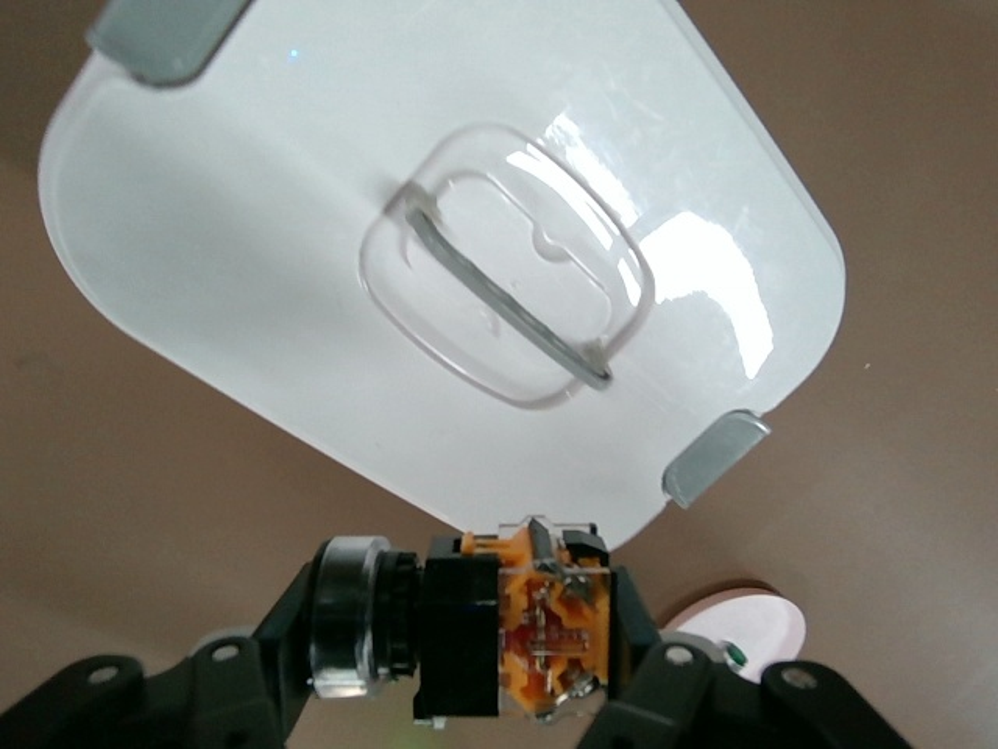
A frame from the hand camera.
- camera-to-grey latch distance: 323 mm
- the grey latch longest dimension: 62 mm
- nearer to lens (the orange switch / the box lid): The orange switch
